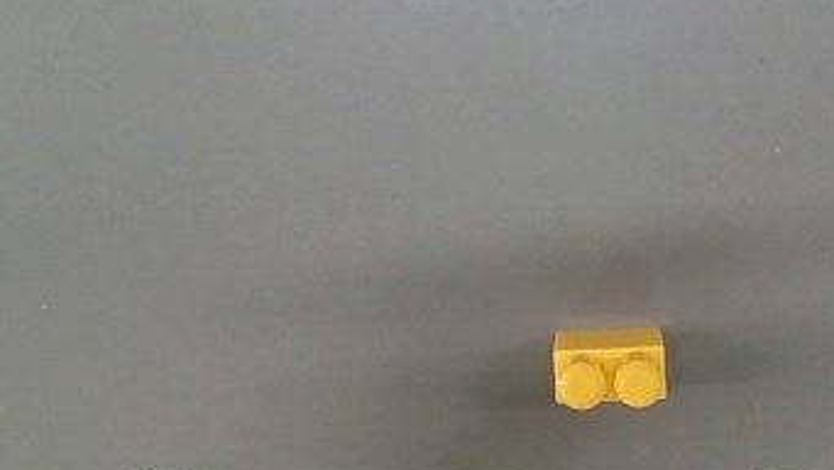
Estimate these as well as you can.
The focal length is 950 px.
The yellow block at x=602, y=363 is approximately 39 mm in width.
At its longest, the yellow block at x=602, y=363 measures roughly 60 mm.
